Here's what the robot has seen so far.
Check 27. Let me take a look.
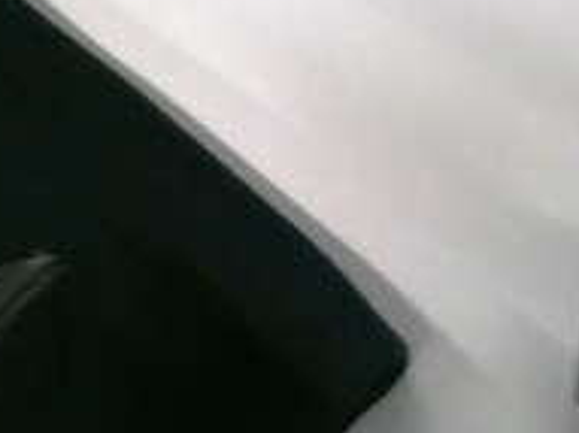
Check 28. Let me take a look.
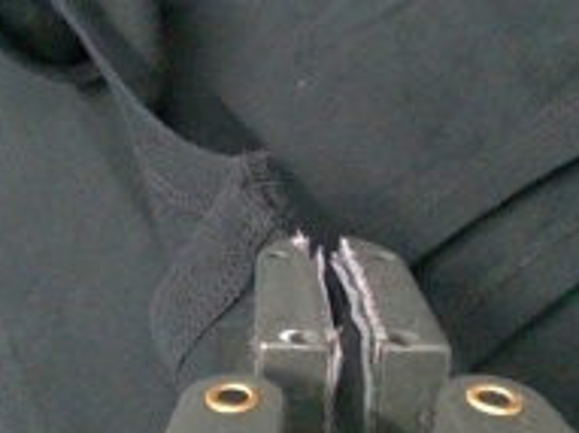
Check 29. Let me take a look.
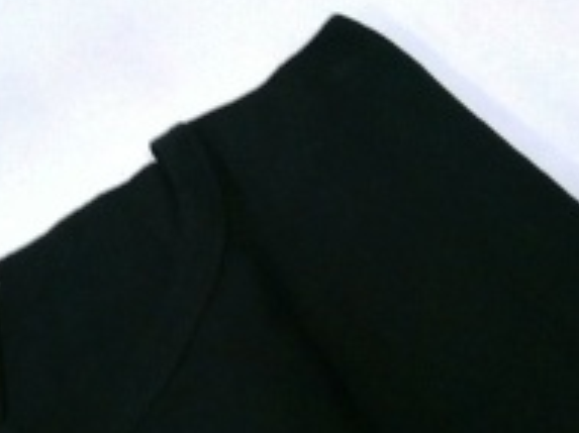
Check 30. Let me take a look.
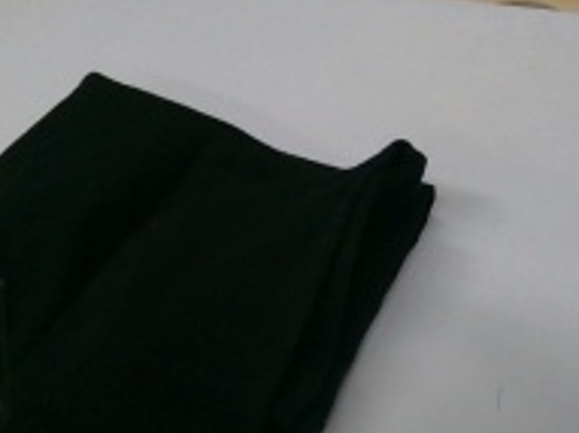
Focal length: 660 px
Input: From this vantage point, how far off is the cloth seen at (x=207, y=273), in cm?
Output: 23.3
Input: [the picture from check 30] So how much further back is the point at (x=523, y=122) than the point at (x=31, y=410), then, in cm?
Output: 5.1
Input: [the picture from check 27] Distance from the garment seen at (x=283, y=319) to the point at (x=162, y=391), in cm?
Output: 2.7
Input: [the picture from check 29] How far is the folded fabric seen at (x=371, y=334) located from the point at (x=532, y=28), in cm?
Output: 15.2
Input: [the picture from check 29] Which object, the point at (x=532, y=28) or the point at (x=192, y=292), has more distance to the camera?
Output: point at (x=532, y=28)
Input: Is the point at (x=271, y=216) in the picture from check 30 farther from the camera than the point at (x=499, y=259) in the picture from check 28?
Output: yes
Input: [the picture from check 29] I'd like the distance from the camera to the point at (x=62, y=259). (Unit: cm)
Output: 25.2
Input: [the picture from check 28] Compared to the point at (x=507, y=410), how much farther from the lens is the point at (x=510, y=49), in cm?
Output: 12.0
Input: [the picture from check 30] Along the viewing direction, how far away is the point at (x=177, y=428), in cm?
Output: 19.5
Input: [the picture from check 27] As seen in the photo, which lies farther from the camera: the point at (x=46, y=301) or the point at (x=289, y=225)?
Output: point at (x=289, y=225)
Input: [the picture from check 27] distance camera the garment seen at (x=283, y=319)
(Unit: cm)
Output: 12.0
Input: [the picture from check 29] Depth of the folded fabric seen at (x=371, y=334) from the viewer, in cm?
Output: 21.5
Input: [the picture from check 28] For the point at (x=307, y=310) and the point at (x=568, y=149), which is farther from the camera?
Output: point at (x=568, y=149)
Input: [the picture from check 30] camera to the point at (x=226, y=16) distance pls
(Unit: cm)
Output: 35.5
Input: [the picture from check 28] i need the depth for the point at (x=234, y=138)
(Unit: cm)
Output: 20.8
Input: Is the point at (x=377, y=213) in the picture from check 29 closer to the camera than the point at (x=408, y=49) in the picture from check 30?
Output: yes
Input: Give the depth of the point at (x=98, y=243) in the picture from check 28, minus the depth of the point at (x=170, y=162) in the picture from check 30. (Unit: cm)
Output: -7.0
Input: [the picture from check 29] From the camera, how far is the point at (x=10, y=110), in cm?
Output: 30.6
